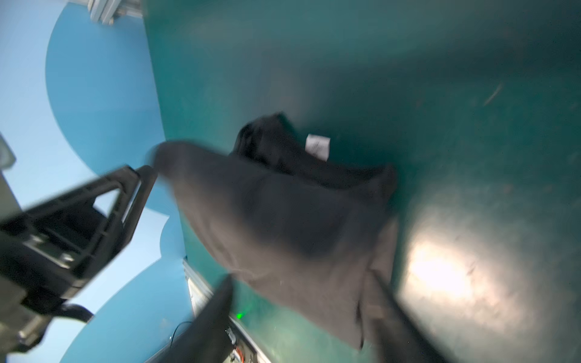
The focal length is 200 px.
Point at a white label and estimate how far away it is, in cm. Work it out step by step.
Location: (317, 142)
Endpoints: (305, 145), (329, 149)
Apparent size = √((329 - 305)² + (149 - 145)²) = 24 px
Actual size ≈ 2.8 cm
Distance = focal length × actual size / apparent size = 200 × 2.8 / 24 = 23.3 cm
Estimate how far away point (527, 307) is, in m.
0.139
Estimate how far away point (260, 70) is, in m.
0.263
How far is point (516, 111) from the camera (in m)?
0.124
